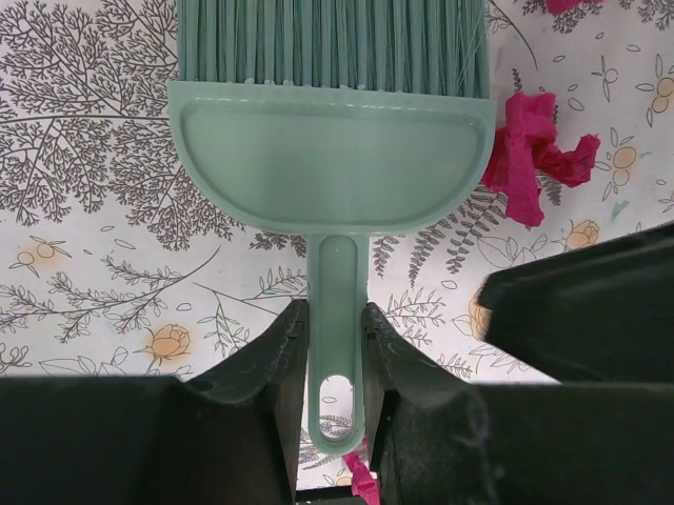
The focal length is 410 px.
How far apart, point to point, are the pale green plastic hand brush @ (331, 158) and the point at (110, 29)? Roughly is fine. Answer in a sentence. -> The Euclidean distance from the pale green plastic hand brush @ (331, 158) to the point at (110, 29) measures 10 centimetres.
Compute the norm of the vector from the point at (57, 82) to the point at (162, 160). Roughly is fine. Answer in a sentence. -> The distance from the point at (57, 82) to the point at (162, 160) is 5 centimetres.
From where the camera sits, does the point at (416, 332) lie nearer than the point at (54, 273)? True or false? -> false
distance from camera to the point at (74, 78)? Roughly is fine. Answer in a sentence. -> From where the picture was taken, the point at (74, 78) is about 16 centimetres away.
What's the depth to the pale green plastic hand brush @ (331, 158)? Roughly is fine. Answer in a sentence. -> From the lens, the pale green plastic hand brush @ (331, 158) is about 15 centimetres away.
How far is the point at (74, 78) from the point at (416, 332)? Roughly is fine. Answer in a sentence. -> The Euclidean distance from the point at (74, 78) to the point at (416, 332) measures 19 centimetres.
